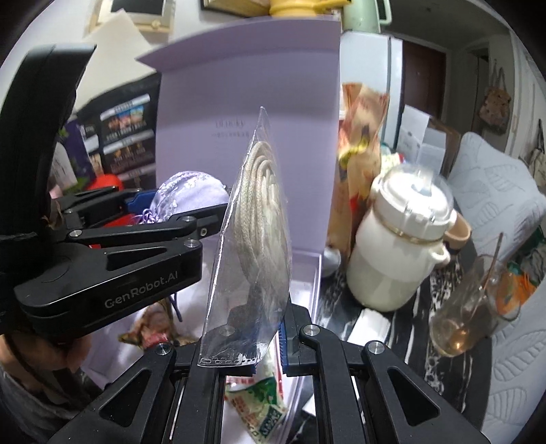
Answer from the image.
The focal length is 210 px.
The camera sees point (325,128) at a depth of 179 millimetres.
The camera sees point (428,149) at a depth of 424 millimetres.
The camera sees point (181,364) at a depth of 62 millimetres.
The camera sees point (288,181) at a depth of 206 millimetres.
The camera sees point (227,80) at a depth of 182 millimetres.
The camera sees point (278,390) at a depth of 153 millimetres.
